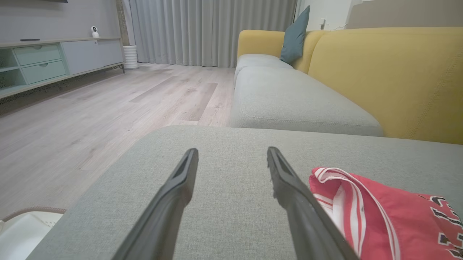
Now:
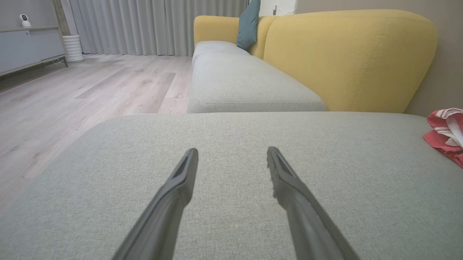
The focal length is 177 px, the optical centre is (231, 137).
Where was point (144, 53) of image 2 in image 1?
[190, 64]
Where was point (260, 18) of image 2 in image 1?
[307, 32]
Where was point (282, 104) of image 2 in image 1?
[333, 125]
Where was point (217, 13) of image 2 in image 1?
[261, 27]
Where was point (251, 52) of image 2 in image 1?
[295, 66]
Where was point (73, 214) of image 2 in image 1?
[133, 223]
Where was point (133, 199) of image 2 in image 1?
[189, 216]
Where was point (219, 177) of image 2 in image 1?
[275, 205]
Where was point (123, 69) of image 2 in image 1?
[171, 77]
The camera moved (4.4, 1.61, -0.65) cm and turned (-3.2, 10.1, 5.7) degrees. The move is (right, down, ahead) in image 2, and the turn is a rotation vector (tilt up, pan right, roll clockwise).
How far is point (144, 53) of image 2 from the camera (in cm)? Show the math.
In image 1: (190, 64)
Lens distortion: small
Corrected for the turn = (190, 64) rotated by (3.2, -10.1, -5.7) degrees = (145, 53)
Shift in x = 145 - 144 = 1 px, too small to triangulate
Depth by eye ≈ 329.3 cm
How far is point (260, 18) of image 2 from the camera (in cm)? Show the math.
In image 1: (307, 32)
Lens distortion: small
Corrected for the turn = (307, 32) rotated by (3.2, -10.1, -5.7) degrees = (264, 19)
Shift in x = 264 - 260 = 4 px, too small to triangulate
Depth by eye ≈ 172.9 cm
